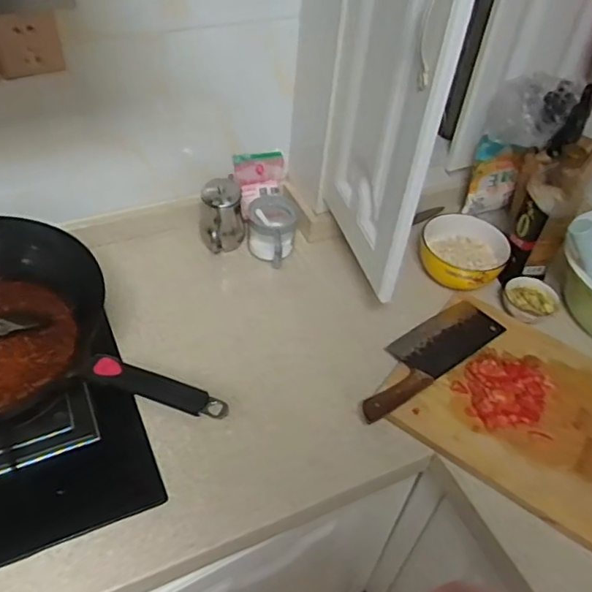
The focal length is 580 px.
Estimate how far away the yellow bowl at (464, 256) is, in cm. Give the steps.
Endpoints: (419, 251), (510, 251)
Actual size ≈ 16.9 cm
Size in the image = 510 − 419 = 91 px
Depth = focal length × actual size / size in the image = 580 × 16.9 / 91 = 107.7 cm
